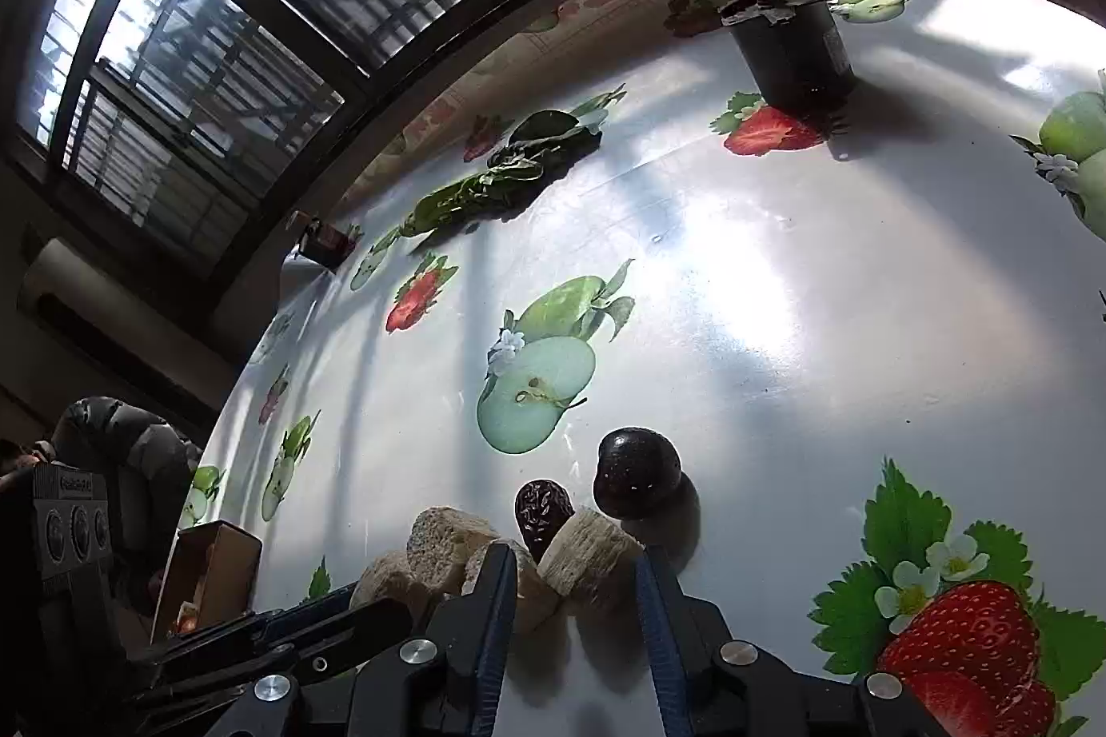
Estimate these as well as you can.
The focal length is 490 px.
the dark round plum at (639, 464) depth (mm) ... 132
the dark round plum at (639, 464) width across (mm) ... 23
